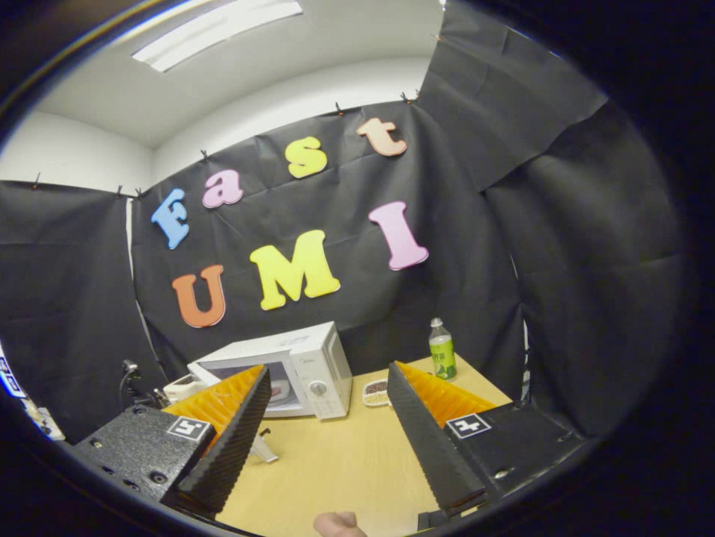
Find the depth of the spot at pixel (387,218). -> That's 999 mm.
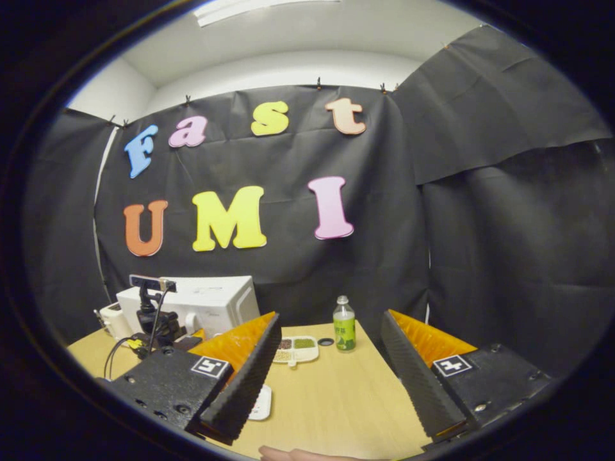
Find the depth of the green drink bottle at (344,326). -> That's 532 mm.
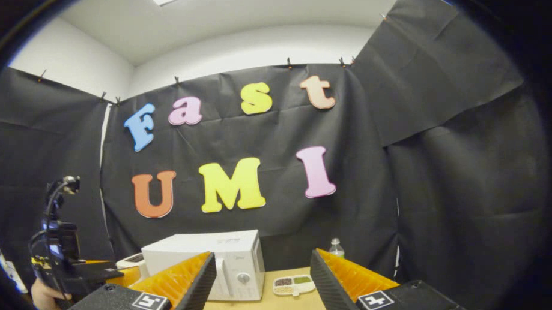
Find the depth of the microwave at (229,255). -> That's 524 mm.
